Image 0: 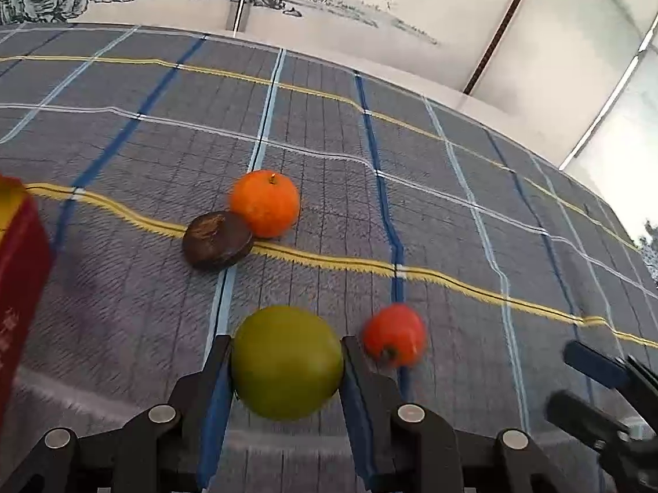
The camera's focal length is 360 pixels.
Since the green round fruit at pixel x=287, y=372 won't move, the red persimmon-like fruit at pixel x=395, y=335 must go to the left in the image to meet it.
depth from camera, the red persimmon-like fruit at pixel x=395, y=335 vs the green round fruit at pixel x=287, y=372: farther
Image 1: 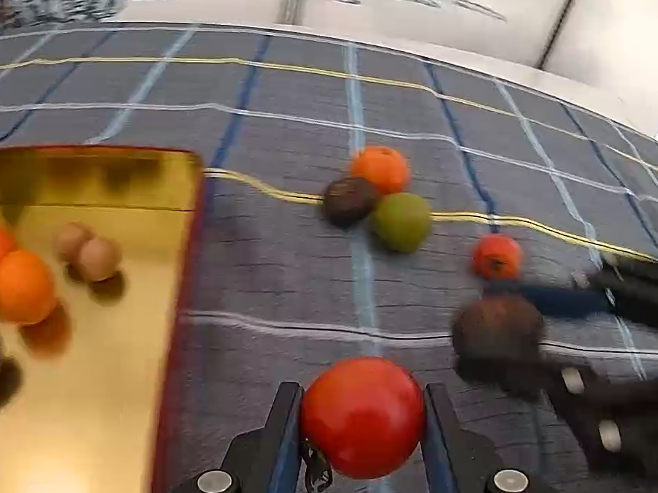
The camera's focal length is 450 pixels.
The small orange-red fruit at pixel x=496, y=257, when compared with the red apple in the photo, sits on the right.
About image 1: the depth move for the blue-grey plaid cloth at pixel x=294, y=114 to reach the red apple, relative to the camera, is closer
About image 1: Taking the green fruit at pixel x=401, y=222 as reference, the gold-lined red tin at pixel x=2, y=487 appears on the left side in the photo.
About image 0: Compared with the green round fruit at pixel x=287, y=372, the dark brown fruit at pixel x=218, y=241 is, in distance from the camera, farther.
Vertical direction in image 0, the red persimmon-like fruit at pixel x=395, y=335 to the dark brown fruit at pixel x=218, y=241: up.
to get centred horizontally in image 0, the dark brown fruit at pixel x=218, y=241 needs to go right.
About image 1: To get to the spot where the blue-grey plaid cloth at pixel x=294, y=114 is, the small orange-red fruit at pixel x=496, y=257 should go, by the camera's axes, 15 cm left, 13 cm up and 10 cm forward.
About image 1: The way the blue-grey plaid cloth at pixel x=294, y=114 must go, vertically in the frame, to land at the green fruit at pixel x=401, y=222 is down.
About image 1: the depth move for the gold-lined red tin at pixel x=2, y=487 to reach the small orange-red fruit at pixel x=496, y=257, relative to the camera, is farther
